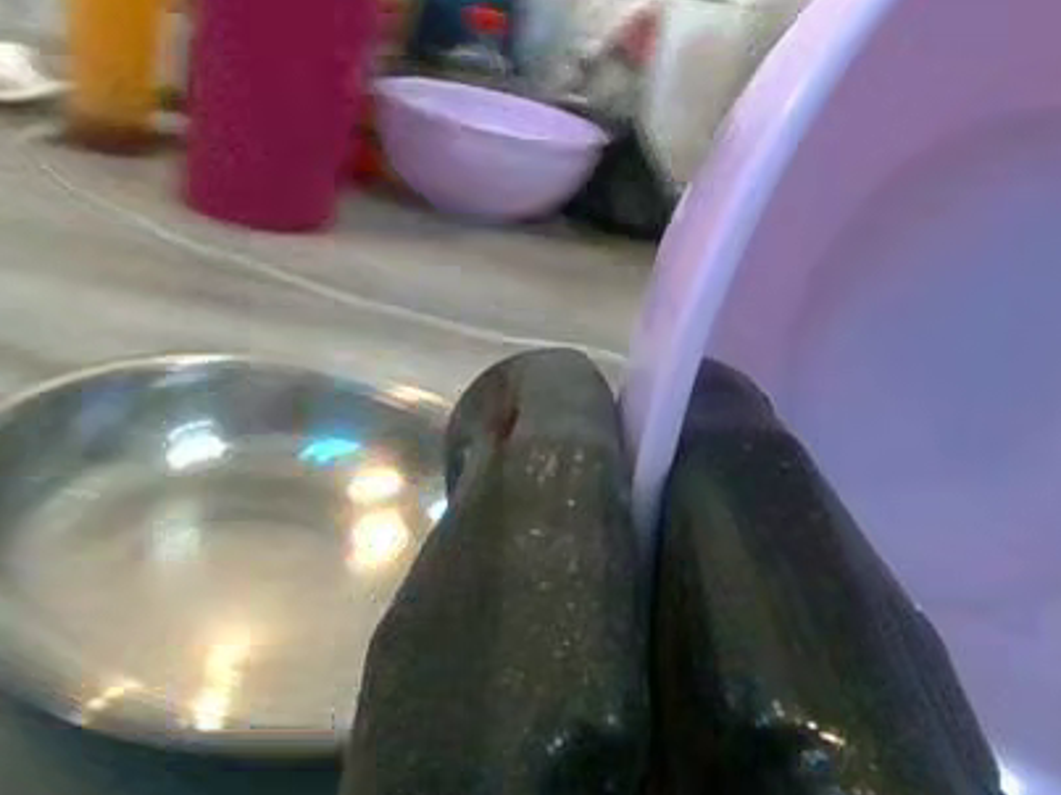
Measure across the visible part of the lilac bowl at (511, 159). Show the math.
Real size ≈ 13.0 cm
Edges: (381, 134), (588, 175)
Size in pixels = √((588 - 381)² + (175 - 134)²) = 211 px
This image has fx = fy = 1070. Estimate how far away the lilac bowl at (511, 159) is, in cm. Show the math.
Distance = focal length × real size / size in pixels = 1070 × 13.0 / 211 = 65.9 cm
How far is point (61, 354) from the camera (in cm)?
37.4
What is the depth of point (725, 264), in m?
0.074
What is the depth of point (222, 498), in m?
0.304
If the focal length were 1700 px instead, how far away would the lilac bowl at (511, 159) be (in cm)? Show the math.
Distance = focal length × real size / size in pixels = 1700 × 13.0 / 211 = 104.7 cm
